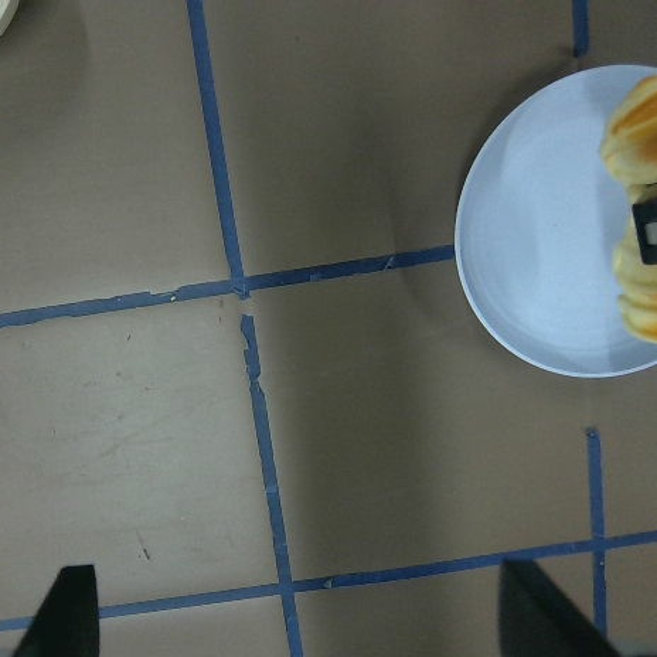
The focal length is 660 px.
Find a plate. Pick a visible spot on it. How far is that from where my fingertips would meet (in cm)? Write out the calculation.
Where the fingertips would meet: at (292, 578), depth ≈ 16.0 cm
Plate: at (541, 220), depth ≈ 44.8 cm
Forward = object depth - fingertip depth = 44.8 - 16.0 = 28.8 cm
Right of the fingertips ≈ 19.2 cm
Down from the fingertips ≈ -14.1 cm
Distance = √(forward² + right² + down²) = √(28.8² + 19.2² + (-14.1)²) = 37.4 cm
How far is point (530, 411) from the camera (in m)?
0.481
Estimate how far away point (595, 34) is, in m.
0.426
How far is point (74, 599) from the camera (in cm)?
12.9
